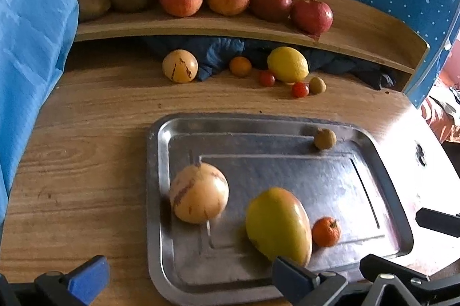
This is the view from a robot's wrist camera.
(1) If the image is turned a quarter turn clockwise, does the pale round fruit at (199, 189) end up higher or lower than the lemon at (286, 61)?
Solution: higher
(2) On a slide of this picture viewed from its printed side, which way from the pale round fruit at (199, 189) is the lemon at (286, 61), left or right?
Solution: right
